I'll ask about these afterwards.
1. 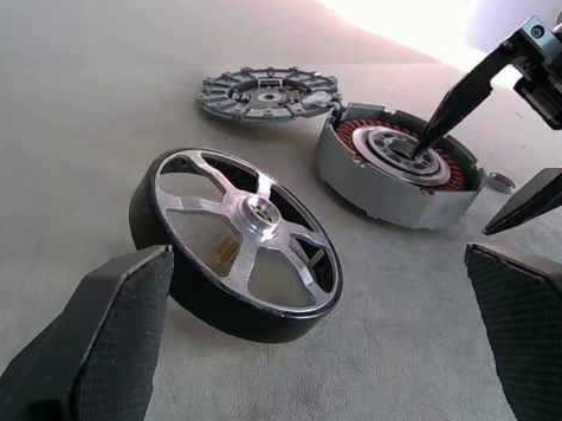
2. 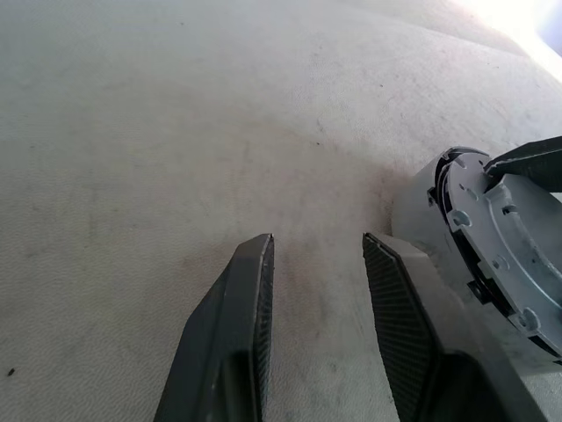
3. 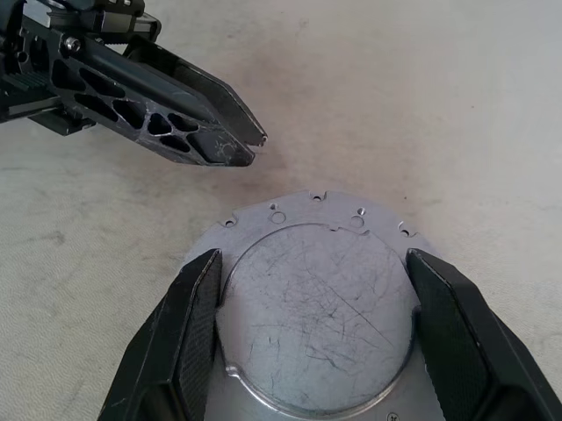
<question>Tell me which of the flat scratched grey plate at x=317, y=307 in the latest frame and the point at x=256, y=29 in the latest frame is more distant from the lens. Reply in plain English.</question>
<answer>The point at x=256, y=29 in the latest frame, it's more distant.</answer>
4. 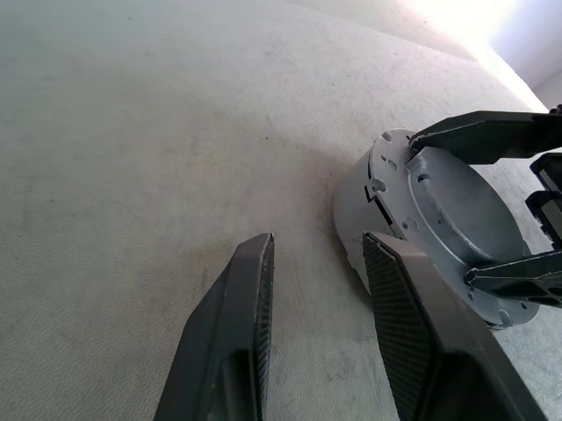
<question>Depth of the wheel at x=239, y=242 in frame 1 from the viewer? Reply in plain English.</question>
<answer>6.3 inches from the camera.</answer>
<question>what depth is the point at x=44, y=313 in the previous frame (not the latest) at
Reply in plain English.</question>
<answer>4.8 inches from the camera.</answer>
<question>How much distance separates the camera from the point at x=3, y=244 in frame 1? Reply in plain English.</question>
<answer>That's 6.1 inches.</answer>
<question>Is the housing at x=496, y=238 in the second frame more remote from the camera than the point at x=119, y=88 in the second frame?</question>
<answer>nope</answer>
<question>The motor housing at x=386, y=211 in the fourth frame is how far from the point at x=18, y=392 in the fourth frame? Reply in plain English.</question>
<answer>It comes to 4.5 inches.</answer>
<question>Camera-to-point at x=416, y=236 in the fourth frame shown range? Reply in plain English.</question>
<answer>Depth: 4.7 inches.</answer>
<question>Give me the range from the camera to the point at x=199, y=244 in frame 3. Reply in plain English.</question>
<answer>Approximately 4.4 inches.</answer>
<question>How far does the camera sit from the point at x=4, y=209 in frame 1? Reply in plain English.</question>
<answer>It's 6.5 inches away.</answer>
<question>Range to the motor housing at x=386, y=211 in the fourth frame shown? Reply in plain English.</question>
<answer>Approximately 4.8 inches.</answer>
